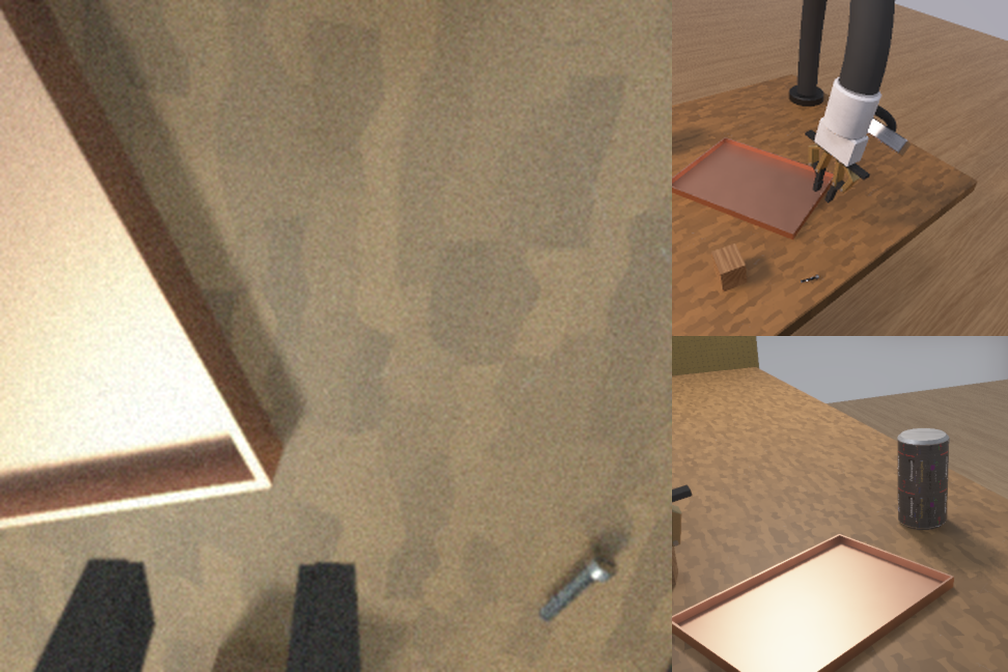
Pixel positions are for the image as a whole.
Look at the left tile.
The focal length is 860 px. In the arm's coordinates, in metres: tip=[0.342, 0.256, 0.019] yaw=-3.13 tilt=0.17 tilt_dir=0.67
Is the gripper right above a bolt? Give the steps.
Bolt: pixel (572, 590)
Spot straight below the gripper: (332, 283)
Error right in the image ≈ 0.058 m
Error up in the image ≈ -0.078 m
Image right, in the arm's axes = (cos(yaw), sin(yaw)) = (cos(-3.13), sin(-3.13)) = (-1.000, -0.012)
Image up, in the arm's axes = (-sin(yaw), cos(yaw)) = (0.012, -1.000)
Move = error right · image right + error up · image up = 0.058 · (-1.000, -0.012) + (-0.078) · (0.012, -1.000) = (-0.059, 0.077) m
Goal = tip + move = (0.342, 0.256) + (-0.059, 0.077) = (0.283, 0.333) m
Distance to move = √((-0.059)² + 0.077²) = 0.097 m
Lined up (within 0.02 m)? 0.097 ≥ 0.02, so no
